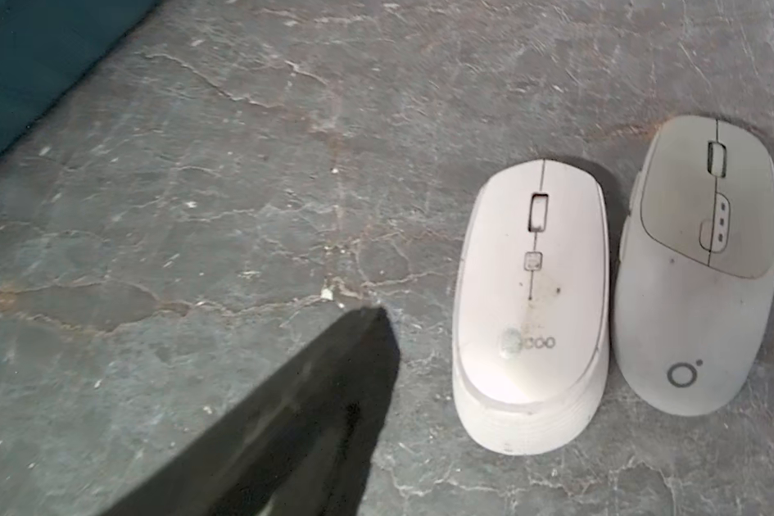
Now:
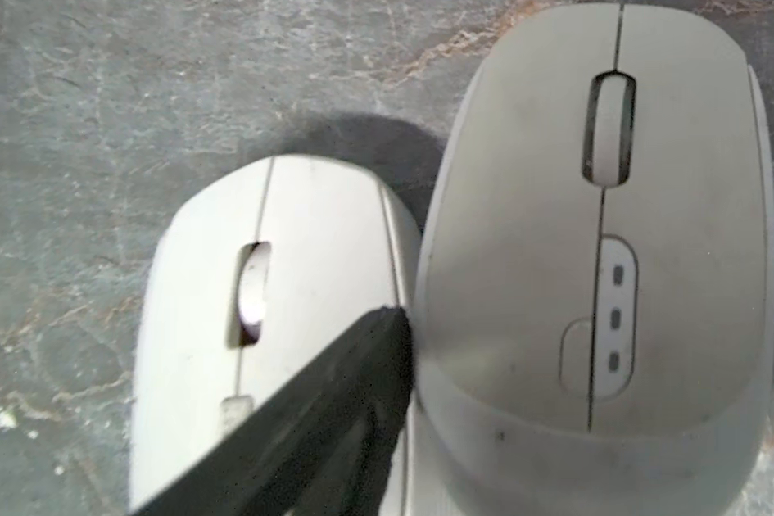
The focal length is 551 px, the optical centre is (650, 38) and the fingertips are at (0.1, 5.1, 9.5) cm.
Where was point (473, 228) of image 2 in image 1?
[662, 180]
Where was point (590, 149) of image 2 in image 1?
[710, 164]
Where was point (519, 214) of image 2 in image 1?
[682, 178]
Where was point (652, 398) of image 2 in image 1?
[734, 258]
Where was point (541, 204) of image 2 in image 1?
[691, 176]
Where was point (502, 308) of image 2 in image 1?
[675, 210]
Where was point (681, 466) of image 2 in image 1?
[741, 297]
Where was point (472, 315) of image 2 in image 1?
[661, 210]
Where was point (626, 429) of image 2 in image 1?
[722, 269]
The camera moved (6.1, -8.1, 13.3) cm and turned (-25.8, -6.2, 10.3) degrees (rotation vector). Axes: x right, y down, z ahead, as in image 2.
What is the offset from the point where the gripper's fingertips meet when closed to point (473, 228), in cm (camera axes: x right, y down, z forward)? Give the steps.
In image 1: (662, 180)
Lens distortion: small
Corrected for the turn = (662, 180) rotated by (25.8, 6.2, -10.3) degrees = (725, -81)
Shift in y = -81 - 228 = -309 px
Pixels from centre = -81 - 38 = -119 px
Depth = (focal length × move down - pixels from centre × move ahead) / shift = (551 × (-8.1) - (-119) × 13.3) / (-309) = (-4463.1 - (-1582.7)) / (-309) = -2880.4 / (-309) = 9.3 cm
Right of the camera ≈ -3.0 cm
Down from the camera ≈ 3.0 cm
Offset = (right, down, depth) - fingertips = (-3.0, 3.0, 9.3) - (0.1, 5.1, 9.5) = (-3.1, -2.1, -0.2) cm
Between the fingers? no
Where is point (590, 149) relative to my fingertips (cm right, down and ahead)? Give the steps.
In image 1: (710, 164)
Lens distortion: small
Corrected for the turn = (710, 164) rotated by (25.8, 6.2, -10.3) degrees = (772, -106)
Shift in y = -106 - 149 = -255 px
Pixels from centre = -106 - 38 = -144 px
Depth = (focal length × move down - pixels from centre × move ahead) / shift = (551 × (-8.1) - (-144) × 13.3) / (-255) = (-4463.1 - (-1915.2)) / (-255) = -2547.9 / (-255) = 10.0 cm
Right of the camera = (x - centre x) × depth / focal length = (590 - 650) × 10.0 / 551 = -1.1 cm
Down from the camera = (y - centre y) × depth / focal length = (149 - 38) × 10.0 / 551 = 2.0 cm
Offset = (right, down, depth) - fingertips = (-1.1, 2.0, 10.0) - (0.1, 5.1, 9.5) = (-1.2, -3.1, 0.5) cm
Between the fingers? no
